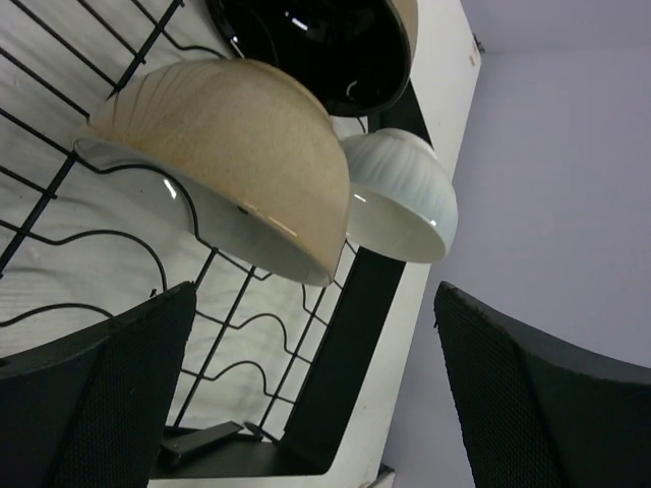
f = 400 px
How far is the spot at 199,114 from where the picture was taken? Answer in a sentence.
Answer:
Measured from the camera, the spot at 199,114 is 4.7 in away.
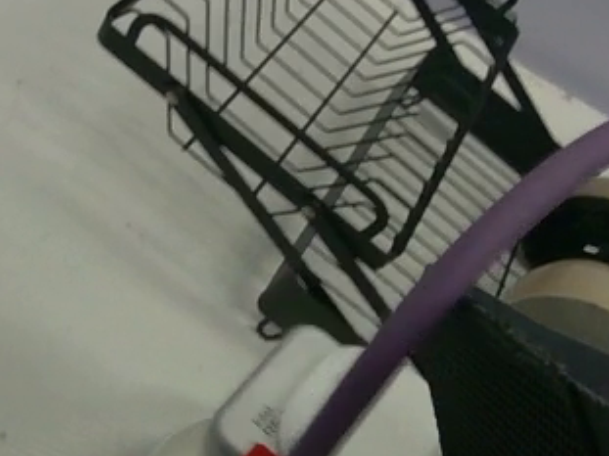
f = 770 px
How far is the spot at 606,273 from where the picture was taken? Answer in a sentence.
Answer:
Measured from the camera, the spot at 606,273 is 21.0 in away.
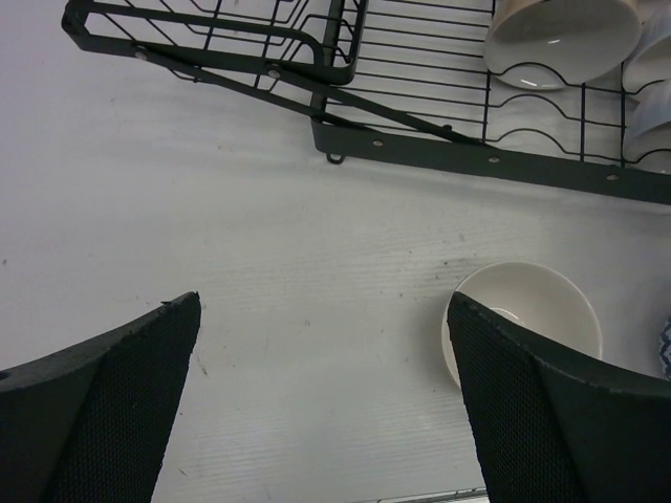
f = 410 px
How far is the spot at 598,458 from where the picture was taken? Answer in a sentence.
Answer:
Measured from the camera, the spot at 598,458 is 2.6 in away.
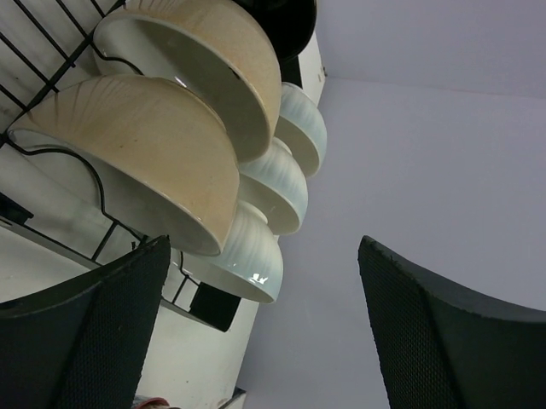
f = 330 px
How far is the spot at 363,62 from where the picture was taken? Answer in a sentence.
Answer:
Measured from the camera, the spot at 363,62 is 27.8 in away.
